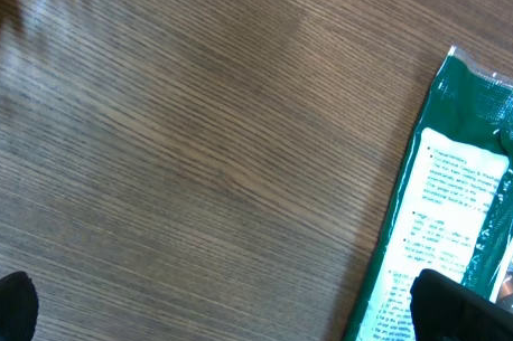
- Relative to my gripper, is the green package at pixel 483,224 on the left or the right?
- Confirmed: right.
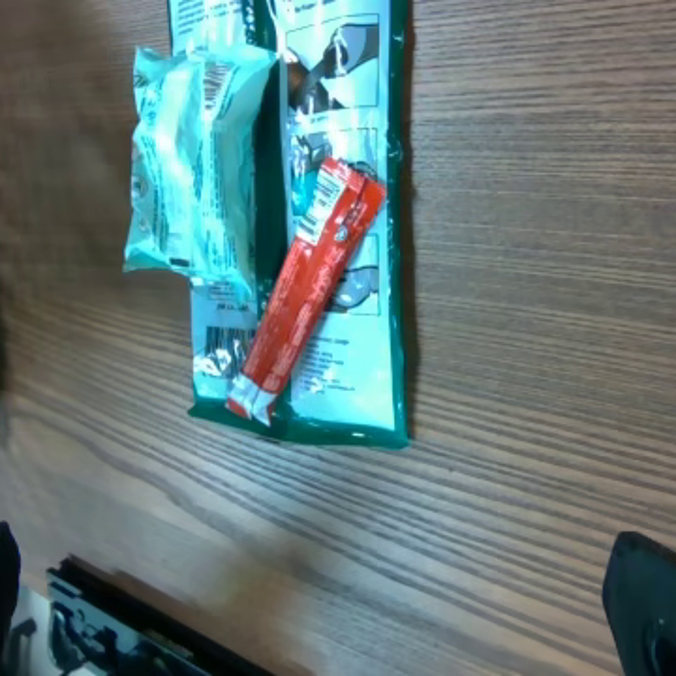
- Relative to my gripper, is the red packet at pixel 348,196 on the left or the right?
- Confirmed: right.
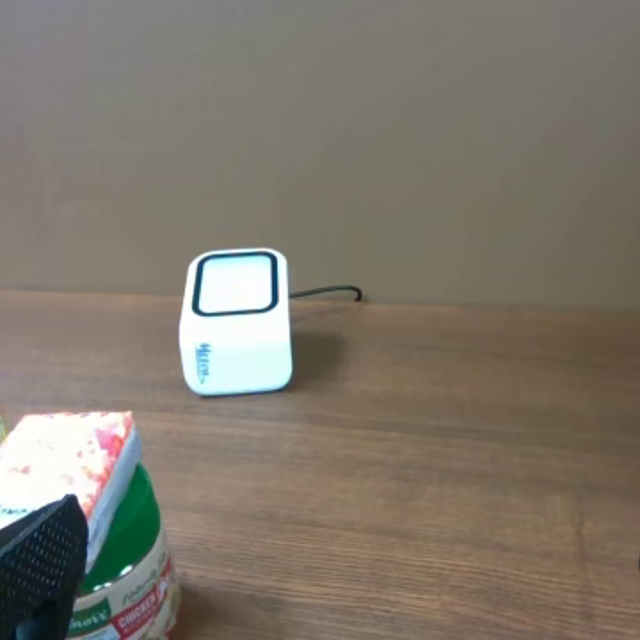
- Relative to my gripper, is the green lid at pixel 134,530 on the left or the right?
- Confirmed: left.
